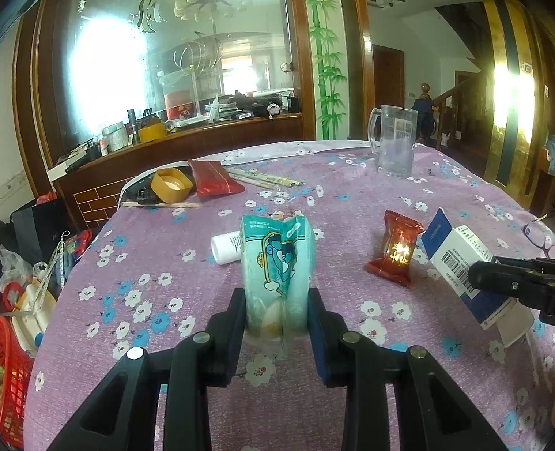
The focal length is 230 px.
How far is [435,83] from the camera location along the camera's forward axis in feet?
10.284

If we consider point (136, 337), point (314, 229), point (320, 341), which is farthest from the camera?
point (314, 229)

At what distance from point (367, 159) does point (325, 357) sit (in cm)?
52.6

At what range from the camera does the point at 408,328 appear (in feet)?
0.491

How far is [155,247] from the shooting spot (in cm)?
27.1

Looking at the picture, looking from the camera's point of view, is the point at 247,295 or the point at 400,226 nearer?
the point at 247,295

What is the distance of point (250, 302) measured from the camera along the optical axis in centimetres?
10.8

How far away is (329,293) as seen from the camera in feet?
0.632

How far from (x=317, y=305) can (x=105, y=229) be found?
1.290 ft

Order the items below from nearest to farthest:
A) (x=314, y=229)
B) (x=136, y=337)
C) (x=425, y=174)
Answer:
(x=136, y=337), (x=314, y=229), (x=425, y=174)

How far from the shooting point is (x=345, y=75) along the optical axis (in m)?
0.783

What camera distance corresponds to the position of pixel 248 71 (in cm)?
75.5

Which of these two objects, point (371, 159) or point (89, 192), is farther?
point (89, 192)

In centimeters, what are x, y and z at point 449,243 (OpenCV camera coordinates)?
(12.4, 1.1, 12.7)

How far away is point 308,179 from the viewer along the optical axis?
419 mm

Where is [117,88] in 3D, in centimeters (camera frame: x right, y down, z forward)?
(-71.4, -62.9, 67.6)

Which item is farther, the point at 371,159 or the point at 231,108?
the point at 231,108

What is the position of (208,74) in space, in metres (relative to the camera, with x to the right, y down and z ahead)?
(-0.275, -0.614, 0.728)

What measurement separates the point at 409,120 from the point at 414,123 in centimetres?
1.5

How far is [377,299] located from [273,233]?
120 mm

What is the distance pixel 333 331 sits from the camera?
8.0cm

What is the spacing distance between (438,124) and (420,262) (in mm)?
3359

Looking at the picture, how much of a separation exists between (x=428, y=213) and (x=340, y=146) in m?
0.361
